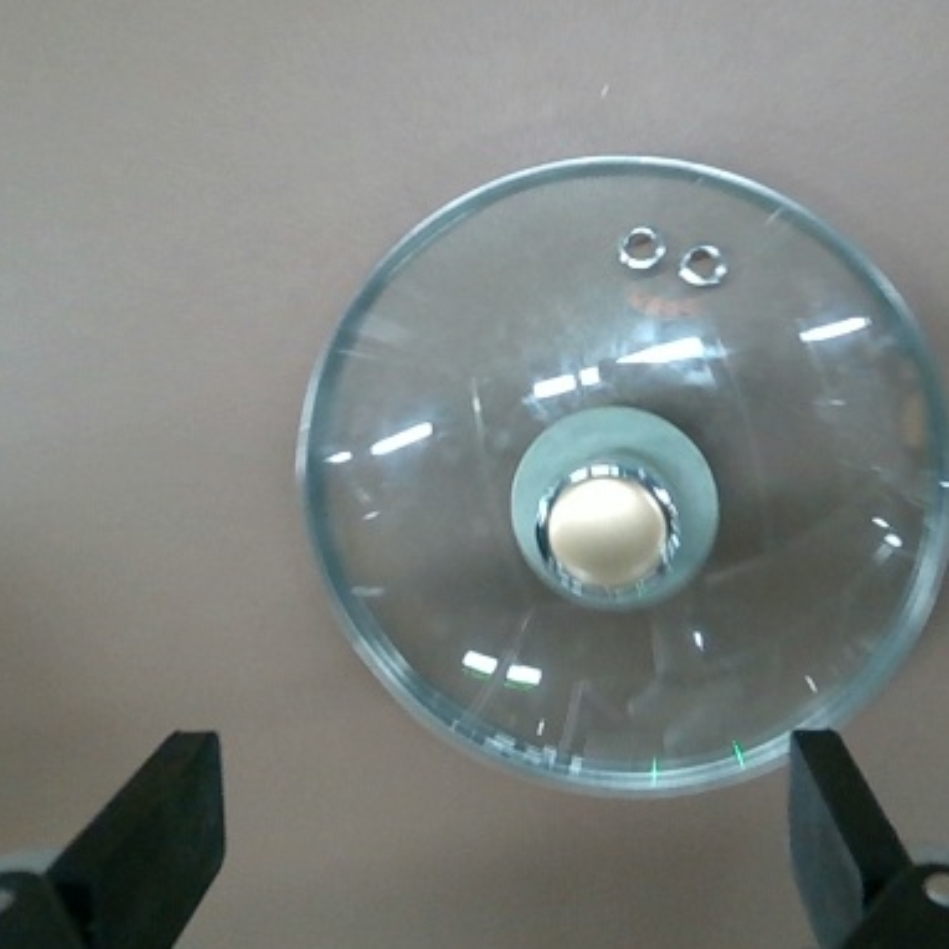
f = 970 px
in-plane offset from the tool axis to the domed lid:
2.9 cm right; 2.6 cm up
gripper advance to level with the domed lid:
16.5 cm
